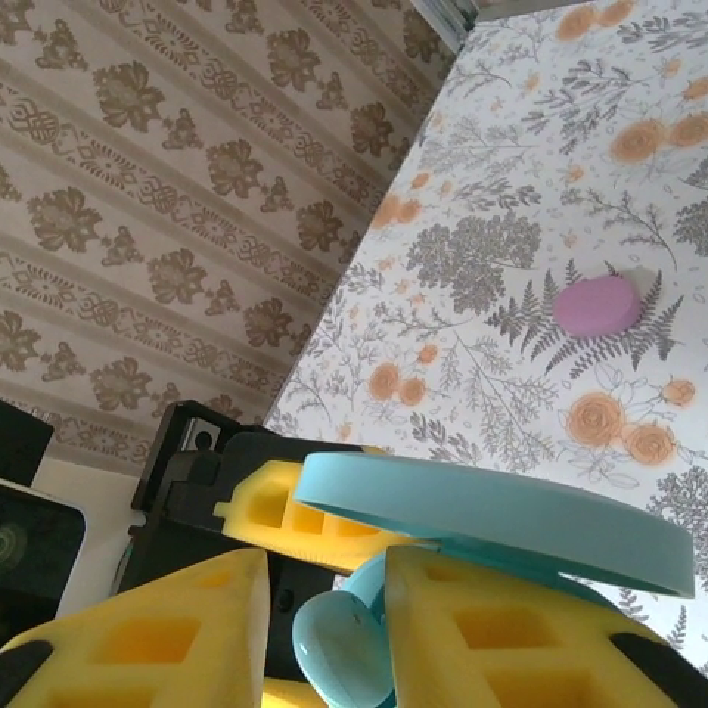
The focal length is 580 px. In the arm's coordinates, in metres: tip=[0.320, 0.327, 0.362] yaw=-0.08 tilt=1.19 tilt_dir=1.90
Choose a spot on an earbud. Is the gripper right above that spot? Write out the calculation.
Earbud: pixel (345, 649)
Spot straight below the gripper: right of the image
Gap right in the image ≈ -0.007 m
Gap up in the image ≈ -0.010 m
Image right, in the arm's axes = (cos(yaw), sin(yaw)) = (cos(-0.08), sin(-0.08)) = (0.997, -0.080)
Image up, in the arm's axes = (-sin(yaw), cos(yaw)) = (0.080, 0.997)
Move = gap right · image right + gap up · image up = -0.007 · (0.997, -0.080) + (-0.010) · (0.080, 0.997) = (-0.008, -0.009) m
New position = tip + move = (0.320, 0.327) + (-0.008, -0.009) = (0.312, 0.318) m
Distance to move = √((-0.008)² + (-0.009)²) = 0.012 m
Lined up (within 0.02 m)? 0.012 < 0.02, so yes
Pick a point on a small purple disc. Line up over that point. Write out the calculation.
Small purple disc: pixel (595, 304)
Spot straight below the gripper: right of the image
Gap right in the image ≈ -0.022 m
Gap up in the image ≈ 0.240 m
Image right, in the arm's axes = (cos(yaw), sin(yaw)) = (cos(-0.08), sin(-0.08)) = (0.997, -0.080)
Image up, in the arm's axes = (-sin(yaw), cos(yaw)) = (0.080, 0.997)
Move = gap right · image right + gap up · image up = -0.022 · (0.997, -0.080) + 0.240 · (0.080, 0.997) = (-0.003, 0.241) m
New position = tip + move = (0.320, 0.327) + (-0.003, 0.241) = (0.317, 0.568) m
Distance to move = √((-0.003)² + 0.241²) = 0.241 m
Lined up to begin with (within 0.02 m)? 0.241 ≥ 0.02, so no
